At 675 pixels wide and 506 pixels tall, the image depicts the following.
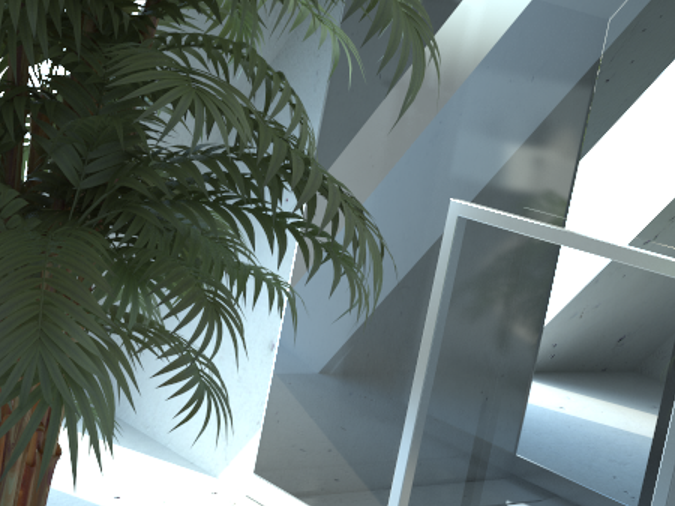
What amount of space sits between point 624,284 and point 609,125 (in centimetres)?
31

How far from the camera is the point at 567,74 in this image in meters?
2.65

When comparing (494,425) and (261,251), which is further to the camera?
(261,251)

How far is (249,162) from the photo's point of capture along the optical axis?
5.28 ft

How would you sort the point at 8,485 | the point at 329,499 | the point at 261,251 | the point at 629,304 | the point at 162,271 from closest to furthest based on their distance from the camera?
the point at 162,271 → the point at 8,485 → the point at 629,304 → the point at 329,499 → the point at 261,251

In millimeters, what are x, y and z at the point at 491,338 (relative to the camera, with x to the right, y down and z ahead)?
(317, 176, 2761)

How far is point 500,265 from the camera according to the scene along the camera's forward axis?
108 inches

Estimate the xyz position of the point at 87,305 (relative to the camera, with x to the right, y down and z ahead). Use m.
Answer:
(-0.27, 0.06, 1.41)

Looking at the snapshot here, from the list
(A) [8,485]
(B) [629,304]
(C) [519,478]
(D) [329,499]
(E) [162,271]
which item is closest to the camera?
(E) [162,271]

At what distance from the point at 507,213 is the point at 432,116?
1.38 feet

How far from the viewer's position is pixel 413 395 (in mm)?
2738

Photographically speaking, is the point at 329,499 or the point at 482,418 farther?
the point at 329,499

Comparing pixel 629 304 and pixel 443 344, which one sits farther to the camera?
pixel 443 344

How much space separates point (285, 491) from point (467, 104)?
104cm

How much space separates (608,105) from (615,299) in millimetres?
374

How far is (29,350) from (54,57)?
0.50 meters

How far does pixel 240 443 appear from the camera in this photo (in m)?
3.35

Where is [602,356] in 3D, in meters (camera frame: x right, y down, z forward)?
(0.50, 0.20, 2.55)

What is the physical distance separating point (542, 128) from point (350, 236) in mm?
1260

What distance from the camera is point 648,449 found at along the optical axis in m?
2.47

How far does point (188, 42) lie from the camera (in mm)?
1756

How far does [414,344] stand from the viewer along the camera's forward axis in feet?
9.59

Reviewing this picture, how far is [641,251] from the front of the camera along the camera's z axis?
235 cm
